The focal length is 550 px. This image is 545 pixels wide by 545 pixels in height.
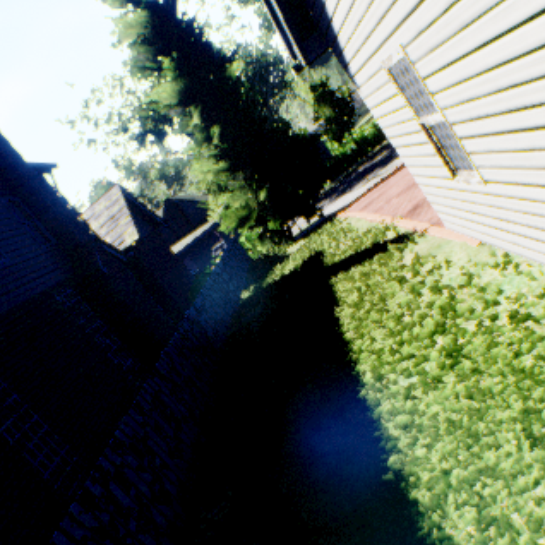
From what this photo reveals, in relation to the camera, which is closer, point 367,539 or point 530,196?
point 367,539

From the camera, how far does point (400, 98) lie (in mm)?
6670

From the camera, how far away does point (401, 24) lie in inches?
203

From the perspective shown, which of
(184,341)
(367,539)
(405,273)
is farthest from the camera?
(184,341)

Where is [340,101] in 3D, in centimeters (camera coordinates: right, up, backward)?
(480, 1158, -4044)

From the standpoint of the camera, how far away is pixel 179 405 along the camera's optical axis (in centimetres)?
789

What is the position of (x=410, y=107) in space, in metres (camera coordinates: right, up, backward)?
(1.56, 1.80, -6.48)

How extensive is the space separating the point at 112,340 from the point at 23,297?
9.42ft

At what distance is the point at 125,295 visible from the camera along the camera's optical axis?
1604 cm

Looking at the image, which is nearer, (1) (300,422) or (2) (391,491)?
(2) (391,491)

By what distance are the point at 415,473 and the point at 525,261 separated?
3056 millimetres

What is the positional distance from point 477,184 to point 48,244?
41.6 feet

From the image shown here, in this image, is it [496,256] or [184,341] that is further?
[184,341]

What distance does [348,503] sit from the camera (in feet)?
12.6

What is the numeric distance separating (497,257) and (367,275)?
3045 millimetres

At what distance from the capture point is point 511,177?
4.96 meters

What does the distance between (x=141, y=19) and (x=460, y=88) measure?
23.3 m

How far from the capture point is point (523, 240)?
573cm

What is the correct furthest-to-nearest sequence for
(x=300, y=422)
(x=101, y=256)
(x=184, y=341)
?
(x=101, y=256)
(x=184, y=341)
(x=300, y=422)

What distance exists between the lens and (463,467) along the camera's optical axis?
3546mm

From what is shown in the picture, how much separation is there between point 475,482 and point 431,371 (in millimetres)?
1614

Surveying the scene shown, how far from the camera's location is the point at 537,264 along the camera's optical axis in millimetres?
5747

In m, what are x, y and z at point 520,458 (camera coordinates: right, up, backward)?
(1.59, -1.20, -3.36)
